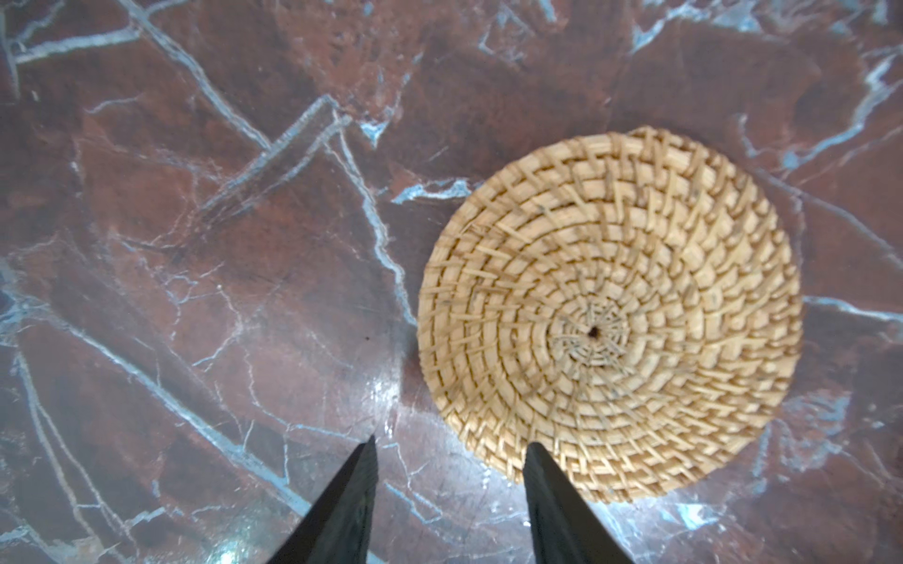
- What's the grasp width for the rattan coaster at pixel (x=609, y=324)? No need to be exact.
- around 4 inches
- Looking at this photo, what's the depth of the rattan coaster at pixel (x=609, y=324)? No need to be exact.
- around 4 inches
